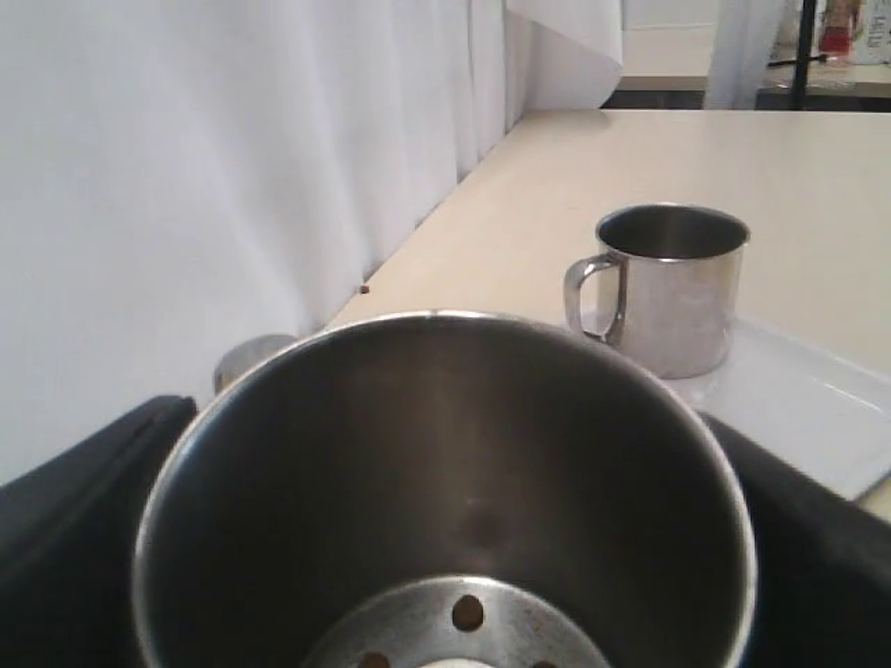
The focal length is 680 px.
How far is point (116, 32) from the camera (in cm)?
30.7
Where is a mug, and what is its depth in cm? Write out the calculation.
Position in the image: (660, 337)
Opposite edges: (567, 271), (734, 301)
Size in pixels = sqrt((734 - 567)^2 + (301 - 271)^2) = 170 px
True size: about 9.7 cm
Depth = focal length * true size / size in pixels = 680 * 9.7 / 170 = 38.8 cm
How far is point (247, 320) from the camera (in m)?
0.413
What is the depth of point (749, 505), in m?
0.091
